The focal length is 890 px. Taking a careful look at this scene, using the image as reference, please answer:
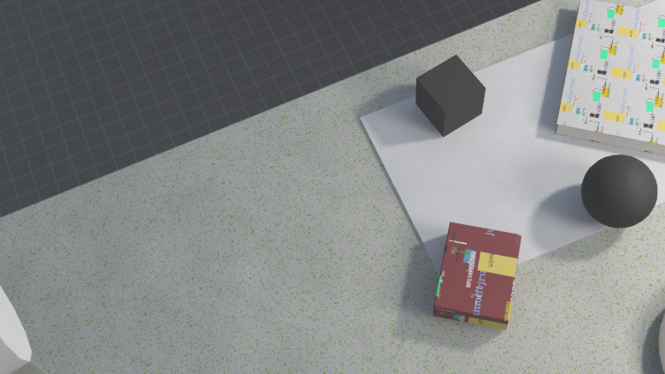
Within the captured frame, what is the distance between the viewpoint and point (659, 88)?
0.862 metres

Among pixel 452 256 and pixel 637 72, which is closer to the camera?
pixel 452 256

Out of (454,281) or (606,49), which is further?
(606,49)

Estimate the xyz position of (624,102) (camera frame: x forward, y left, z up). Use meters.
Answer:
(0.858, -0.283, 0.082)

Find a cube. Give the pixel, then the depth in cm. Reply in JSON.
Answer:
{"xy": [450, 95], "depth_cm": 84.3}

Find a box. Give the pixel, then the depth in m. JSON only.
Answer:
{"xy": [477, 276], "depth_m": 0.783}

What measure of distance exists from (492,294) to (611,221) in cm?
12.5

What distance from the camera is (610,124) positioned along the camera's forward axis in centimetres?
84.8

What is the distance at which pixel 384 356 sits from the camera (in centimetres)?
78.7

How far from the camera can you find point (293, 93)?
6.221ft

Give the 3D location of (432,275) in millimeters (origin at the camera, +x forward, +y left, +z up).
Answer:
(817, -92, -81)

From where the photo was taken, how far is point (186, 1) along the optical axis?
202.6 centimetres

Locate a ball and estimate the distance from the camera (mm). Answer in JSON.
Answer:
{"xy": [619, 191], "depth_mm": 770}

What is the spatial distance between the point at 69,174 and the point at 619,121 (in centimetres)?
129.1

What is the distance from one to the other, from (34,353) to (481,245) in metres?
0.416

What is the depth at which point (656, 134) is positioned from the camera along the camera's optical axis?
840 mm

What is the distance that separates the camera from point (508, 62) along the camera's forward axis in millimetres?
911

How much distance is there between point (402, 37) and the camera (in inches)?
76.42

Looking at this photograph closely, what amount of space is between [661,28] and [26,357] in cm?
72.7
